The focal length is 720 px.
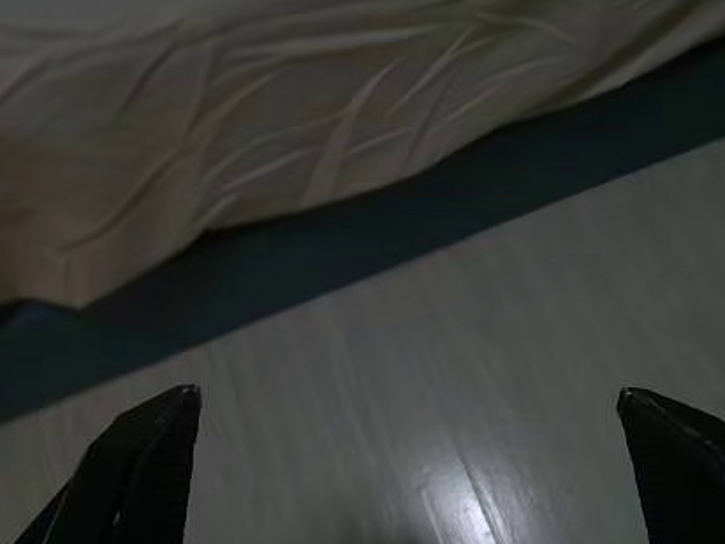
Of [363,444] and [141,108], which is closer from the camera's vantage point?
[141,108]

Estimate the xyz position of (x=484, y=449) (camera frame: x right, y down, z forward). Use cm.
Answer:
(11.5, 16.8, 66.0)

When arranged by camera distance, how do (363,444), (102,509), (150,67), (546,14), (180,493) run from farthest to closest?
(363,444) > (546,14) > (150,67) > (180,493) > (102,509)

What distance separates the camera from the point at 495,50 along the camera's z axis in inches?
17.93

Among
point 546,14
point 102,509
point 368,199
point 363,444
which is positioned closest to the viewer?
point 102,509

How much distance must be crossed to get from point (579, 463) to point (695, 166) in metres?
0.34

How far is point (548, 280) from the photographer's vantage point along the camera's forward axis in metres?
0.72

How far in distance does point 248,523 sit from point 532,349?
0.32m

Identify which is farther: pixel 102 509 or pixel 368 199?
pixel 368 199

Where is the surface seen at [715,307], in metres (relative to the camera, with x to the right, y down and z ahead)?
(0.345, 0.034, 0.691)

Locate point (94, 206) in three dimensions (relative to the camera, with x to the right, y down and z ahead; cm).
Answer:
(-17.0, -4.1, 44.6)

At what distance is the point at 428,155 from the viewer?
20.50 inches

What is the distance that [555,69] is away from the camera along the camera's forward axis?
0.49 meters

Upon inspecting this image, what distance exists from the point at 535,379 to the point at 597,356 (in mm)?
64

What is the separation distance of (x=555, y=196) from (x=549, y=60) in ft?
0.86

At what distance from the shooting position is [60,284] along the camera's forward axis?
502mm

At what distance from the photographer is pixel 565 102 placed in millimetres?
531

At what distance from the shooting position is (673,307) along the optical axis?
27.33 inches

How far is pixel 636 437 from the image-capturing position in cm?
11.0

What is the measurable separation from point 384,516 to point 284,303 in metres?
0.23

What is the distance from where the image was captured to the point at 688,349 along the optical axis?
67.7cm

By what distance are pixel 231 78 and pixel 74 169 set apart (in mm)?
108
